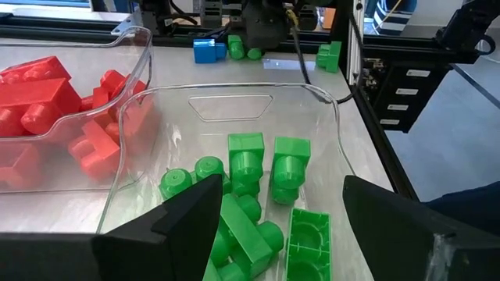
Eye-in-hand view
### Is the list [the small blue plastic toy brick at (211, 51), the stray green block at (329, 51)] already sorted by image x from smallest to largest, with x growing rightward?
Yes

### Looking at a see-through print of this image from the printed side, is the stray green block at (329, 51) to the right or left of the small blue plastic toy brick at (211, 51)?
Right

